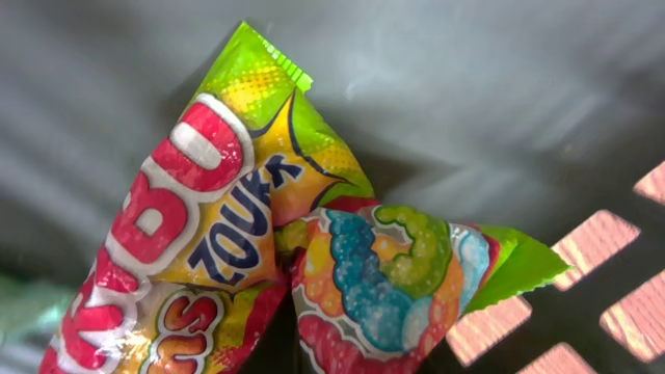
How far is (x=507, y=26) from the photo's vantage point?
127mm

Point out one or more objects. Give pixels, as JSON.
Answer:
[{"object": "bright sour-candy bag", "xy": [217, 239]}]

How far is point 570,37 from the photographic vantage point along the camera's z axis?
0.131m

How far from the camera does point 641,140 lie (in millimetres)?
148

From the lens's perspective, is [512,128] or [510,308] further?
[510,308]

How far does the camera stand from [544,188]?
154mm

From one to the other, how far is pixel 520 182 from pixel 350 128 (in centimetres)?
8.2

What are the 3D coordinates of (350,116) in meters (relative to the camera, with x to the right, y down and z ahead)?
(0.006, -0.028, 0.132)

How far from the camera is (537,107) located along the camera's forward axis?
0.458ft

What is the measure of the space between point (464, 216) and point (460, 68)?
6.5 cm

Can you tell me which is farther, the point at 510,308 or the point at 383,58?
the point at 510,308

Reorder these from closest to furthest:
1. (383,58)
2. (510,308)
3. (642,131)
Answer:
(383,58) < (642,131) < (510,308)

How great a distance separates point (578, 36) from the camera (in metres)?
0.131

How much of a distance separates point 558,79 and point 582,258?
3.71 inches

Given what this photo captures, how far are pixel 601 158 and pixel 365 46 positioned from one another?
11.9cm

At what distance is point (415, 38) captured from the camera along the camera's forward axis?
0.125 m

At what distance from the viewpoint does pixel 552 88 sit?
0.450ft

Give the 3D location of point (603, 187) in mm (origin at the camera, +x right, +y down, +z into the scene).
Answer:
(126, 0, 157)
